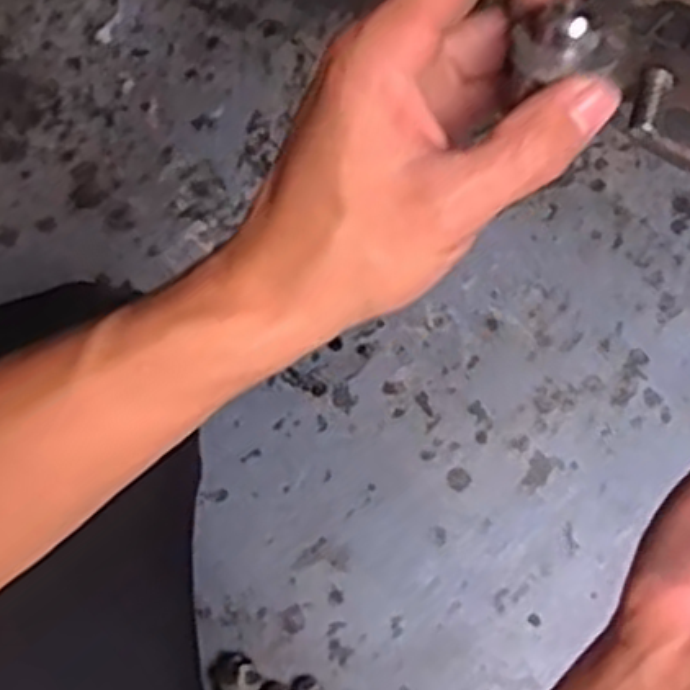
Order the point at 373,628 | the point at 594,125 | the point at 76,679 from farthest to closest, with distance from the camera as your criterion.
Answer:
the point at 373,628, the point at 76,679, the point at 594,125

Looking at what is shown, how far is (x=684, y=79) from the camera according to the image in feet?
1.27

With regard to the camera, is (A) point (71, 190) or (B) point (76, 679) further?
(A) point (71, 190)

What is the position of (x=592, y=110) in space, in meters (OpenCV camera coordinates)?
(0.065, -0.061, 0.277)

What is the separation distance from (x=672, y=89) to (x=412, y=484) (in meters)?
0.40

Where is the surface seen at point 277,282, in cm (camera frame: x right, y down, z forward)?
(-1.9, -1.7, 29.6)

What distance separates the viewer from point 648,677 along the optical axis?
29.7cm

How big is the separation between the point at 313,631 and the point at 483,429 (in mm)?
177

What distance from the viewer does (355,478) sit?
738 mm

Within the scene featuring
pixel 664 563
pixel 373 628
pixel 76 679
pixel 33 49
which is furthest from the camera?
pixel 33 49

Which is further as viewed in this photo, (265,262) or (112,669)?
(112,669)

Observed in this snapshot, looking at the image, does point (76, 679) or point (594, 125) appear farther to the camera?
point (76, 679)

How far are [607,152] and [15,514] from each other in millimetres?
581

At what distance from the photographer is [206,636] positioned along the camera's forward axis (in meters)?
0.71

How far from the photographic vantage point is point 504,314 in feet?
2.50

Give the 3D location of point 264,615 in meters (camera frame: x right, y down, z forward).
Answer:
(-0.053, 0.178, 0.719)

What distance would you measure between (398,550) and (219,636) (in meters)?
0.13

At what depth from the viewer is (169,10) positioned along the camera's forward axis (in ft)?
2.63

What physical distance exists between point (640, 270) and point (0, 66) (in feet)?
1.61

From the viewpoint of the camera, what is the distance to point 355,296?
0.29 meters

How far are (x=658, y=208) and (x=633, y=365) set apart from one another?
4.70 inches

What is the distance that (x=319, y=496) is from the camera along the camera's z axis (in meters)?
0.74

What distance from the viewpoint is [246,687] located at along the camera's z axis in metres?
0.69
